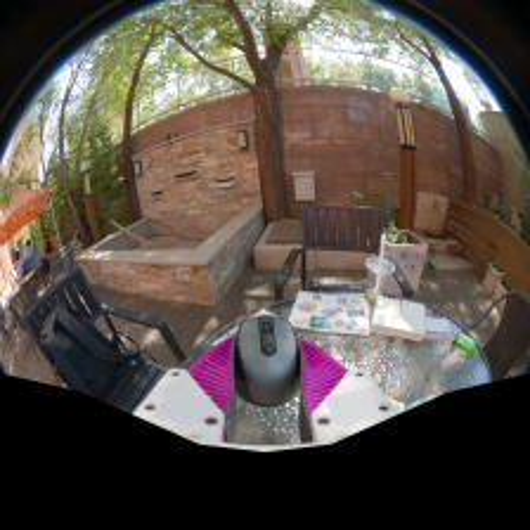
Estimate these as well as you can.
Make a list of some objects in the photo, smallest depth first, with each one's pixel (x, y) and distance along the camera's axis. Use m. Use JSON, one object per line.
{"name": "clear plastic cup", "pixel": [372, 266], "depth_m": 0.503}
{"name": "sticker sheet", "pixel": [339, 313], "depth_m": 0.510}
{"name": "black chair", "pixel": [325, 228], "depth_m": 1.124}
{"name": "wooden lamp post", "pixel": [408, 140], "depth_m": 1.383}
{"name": "white planter", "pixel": [410, 256], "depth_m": 1.437}
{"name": "black wall lamp", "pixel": [242, 136], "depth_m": 2.612}
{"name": "gray electrical box", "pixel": [304, 183], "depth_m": 2.925}

